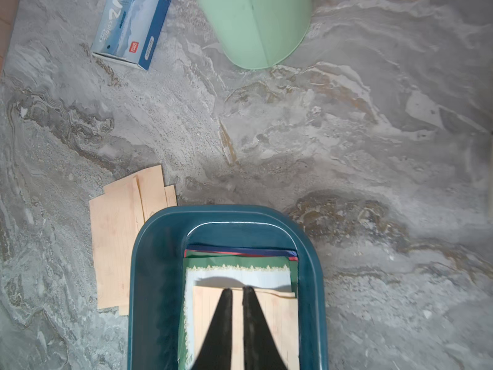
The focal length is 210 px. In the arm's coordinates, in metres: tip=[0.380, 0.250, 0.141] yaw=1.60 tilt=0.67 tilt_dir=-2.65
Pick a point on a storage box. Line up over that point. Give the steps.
Storage box: at (131, 22)
Spot straight below the gripper: (279, 253)
Offset right in the picture ≈ -0.195 m
Offset up in the picture ≈ 0.279 m
Picture right, in the arm's axes = (cos(yaw), sin(yaw)) = (cos(1.60), sin(1.60)) = (-0.029, 1.000)
Picture up, in the arm's axes = (-sin(yaw), cos(yaw)) = (-1.000, -0.029)
Move = offset right × picture right + offset up × picture up = -0.195 × (-0.029, 1.000) + 0.279 × (-1.000, -0.029) = (-0.273, -0.203) m
Goal = tip + move = (0.380, 0.250) + (-0.273, -0.203) = (0.107, 0.047) m
Distance to move = √((-0.273)² + (-0.203)²) = 0.340 m
Lined up before moving (within 0.02 m)? 0.340 ≥ 0.02, so no
